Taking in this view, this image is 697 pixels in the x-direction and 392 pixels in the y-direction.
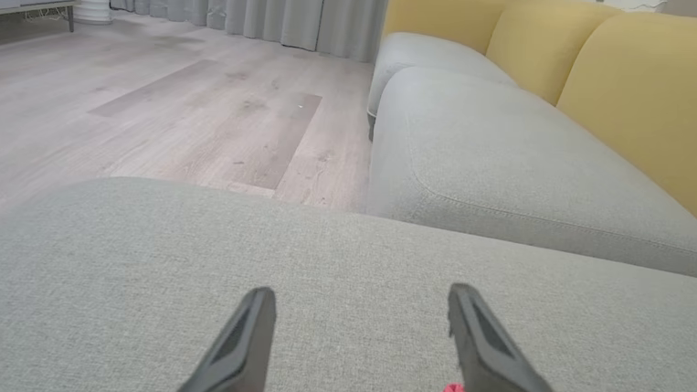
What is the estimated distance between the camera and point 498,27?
2623 mm

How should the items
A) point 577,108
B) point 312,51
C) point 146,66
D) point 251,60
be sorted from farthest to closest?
point 312,51 > point 251,60 > point 146,66 > point 577,108

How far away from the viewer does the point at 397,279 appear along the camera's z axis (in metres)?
0.35

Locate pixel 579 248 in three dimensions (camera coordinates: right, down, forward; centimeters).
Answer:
(34.8, 7.9, 65.5)

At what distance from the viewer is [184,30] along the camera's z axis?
3.44 meters

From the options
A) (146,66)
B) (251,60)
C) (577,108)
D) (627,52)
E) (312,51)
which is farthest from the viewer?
(312,51)

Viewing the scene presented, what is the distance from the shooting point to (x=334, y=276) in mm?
343

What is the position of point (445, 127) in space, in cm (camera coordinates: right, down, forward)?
(19.2, -13.3, 90.5)

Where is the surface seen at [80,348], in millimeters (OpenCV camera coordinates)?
(-152, 86, 244)

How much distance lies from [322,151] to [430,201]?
1.08 metres

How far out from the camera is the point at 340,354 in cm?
26.6

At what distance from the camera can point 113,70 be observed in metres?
2.14

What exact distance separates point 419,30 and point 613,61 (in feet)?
5.38

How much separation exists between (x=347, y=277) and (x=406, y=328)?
0.07 meters

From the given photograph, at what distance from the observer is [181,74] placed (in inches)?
90.42

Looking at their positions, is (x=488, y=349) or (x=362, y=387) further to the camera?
(x=362, y=387)

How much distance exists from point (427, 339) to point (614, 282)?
24.5 centimetres

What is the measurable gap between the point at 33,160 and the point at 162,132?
1.380ft

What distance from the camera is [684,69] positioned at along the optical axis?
39.40 inches

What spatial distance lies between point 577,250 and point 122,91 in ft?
6.06

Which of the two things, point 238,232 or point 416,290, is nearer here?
point 416,290

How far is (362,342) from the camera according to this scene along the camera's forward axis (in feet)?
0.91

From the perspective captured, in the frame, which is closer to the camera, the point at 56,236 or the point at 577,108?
the point at 56,236
